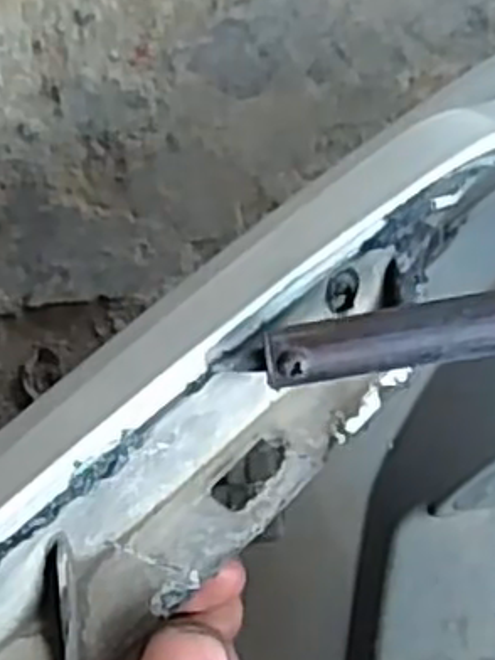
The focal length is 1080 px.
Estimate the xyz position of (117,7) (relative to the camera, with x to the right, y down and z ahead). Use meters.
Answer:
(-0.079, -0.192, 0.678)

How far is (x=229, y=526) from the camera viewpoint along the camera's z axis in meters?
0.20

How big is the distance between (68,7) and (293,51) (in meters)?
0.14

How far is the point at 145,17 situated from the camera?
0.68 m

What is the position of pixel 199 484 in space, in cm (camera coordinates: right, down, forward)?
(-0.9, 2.9, 20.2)

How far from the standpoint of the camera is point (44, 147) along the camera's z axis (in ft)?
2.13

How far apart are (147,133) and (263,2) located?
0.11 meters

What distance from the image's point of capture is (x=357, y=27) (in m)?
0.68

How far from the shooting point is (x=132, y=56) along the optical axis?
668 mm

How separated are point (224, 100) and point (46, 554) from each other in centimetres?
51.1

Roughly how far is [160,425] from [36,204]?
46.8cm

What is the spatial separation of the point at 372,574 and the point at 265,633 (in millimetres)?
73

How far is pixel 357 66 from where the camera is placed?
0.67 metres

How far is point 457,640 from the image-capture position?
0.61 metres

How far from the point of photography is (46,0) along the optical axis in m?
0.68

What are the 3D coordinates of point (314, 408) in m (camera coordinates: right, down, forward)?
(0.013, 0.016, 0.214)

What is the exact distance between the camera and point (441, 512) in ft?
1.99

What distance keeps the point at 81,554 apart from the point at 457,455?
1.444ft
